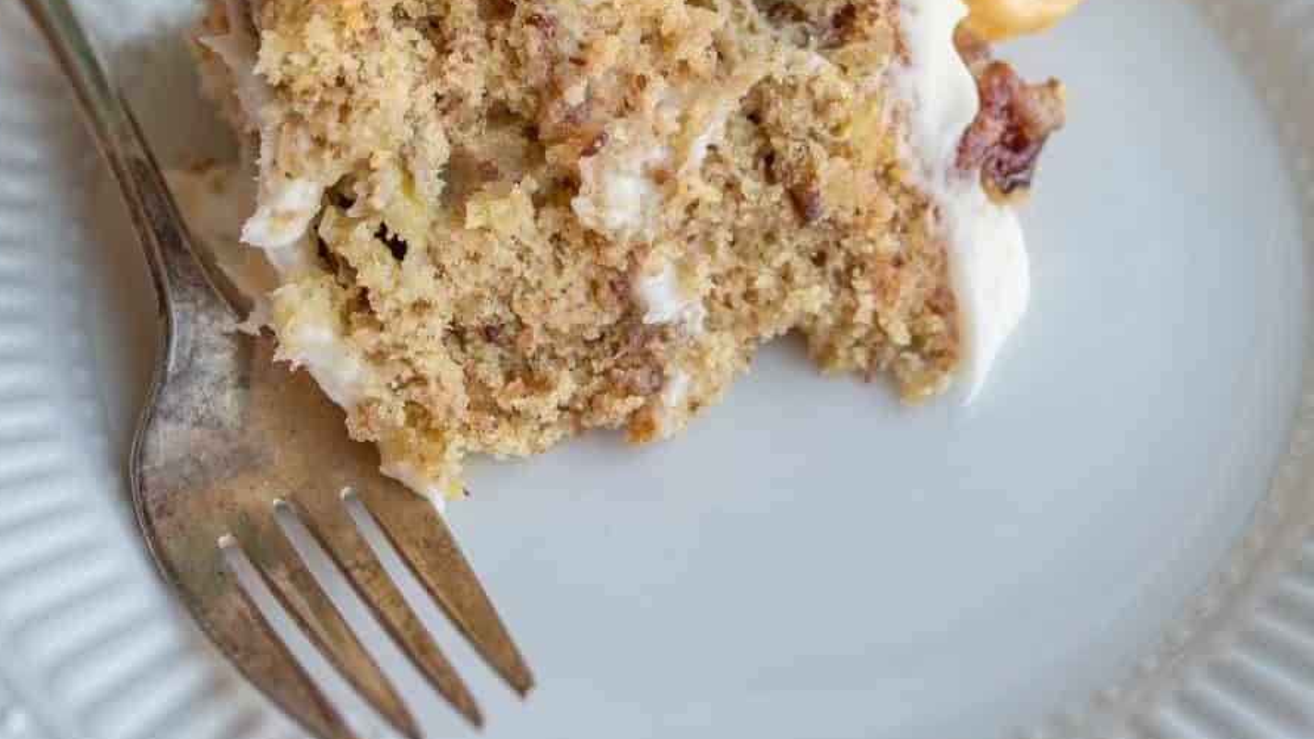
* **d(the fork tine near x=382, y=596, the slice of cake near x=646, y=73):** 7.2 cm
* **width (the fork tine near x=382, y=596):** 0.4 cm
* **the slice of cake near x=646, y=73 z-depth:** 35.4 cm
